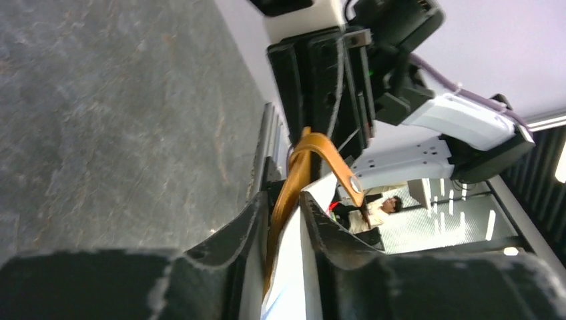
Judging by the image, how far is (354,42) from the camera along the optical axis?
0.684 feet

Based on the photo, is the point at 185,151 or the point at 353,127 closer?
the point at 353,127

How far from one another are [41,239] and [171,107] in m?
0.208

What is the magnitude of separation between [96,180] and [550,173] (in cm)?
431.6

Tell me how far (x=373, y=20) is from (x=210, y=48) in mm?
343

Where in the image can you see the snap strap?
(342,169)

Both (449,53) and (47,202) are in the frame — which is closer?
(47,202)

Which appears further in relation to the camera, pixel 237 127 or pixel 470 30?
pixel 470 30

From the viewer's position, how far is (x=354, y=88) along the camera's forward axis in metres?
0.222

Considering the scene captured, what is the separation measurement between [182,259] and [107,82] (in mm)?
304

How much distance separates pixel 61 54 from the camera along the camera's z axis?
0.779 feet

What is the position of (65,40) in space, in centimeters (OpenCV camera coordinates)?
(-18.9, -10.3, 24.3)

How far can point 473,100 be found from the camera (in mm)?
377

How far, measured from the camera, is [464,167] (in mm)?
454

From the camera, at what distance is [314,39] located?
202 millimetres

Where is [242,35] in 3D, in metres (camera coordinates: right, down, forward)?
(-0.102, -0.283, 0.648)

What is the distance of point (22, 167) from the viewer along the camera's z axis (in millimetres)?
191

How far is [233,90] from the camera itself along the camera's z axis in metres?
0.564
